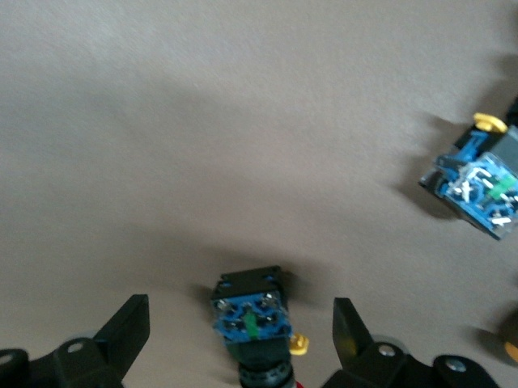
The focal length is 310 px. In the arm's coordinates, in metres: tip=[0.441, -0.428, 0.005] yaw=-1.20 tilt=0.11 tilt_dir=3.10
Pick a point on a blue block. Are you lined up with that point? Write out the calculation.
Blue block: at (249, 314)
Where the gripper would land: (241, 315)
Gap right in the picture ≈ 0.007 m
Gap up in the picture ≈ 0.011 m
Picture right, in the arm's axes = (cos(yaw), sin(yaw)) = (cos(-1.20), sin(-1.20)) = (0.362, -0.932)
Picture up, in the arm's axes = (-sin(yaw), cos(yaw)) = (0.932, 0.362)
Move = gap right * picture right + gap up * picture up = 0.007 * (0.362, -0.932) + 0.011 * (0.932, 0.362) = (0.013, -0.003) m
Target = tip + move = (0.441, -0.428) + (0.013, -0.003) = (0.454, -0.431) m
Length of the move = sqrt(0.013^2 + (-0.003)^2) = 0.013 m
Lined up (within 0.02 m)? 0.013 < 0.02, so yes
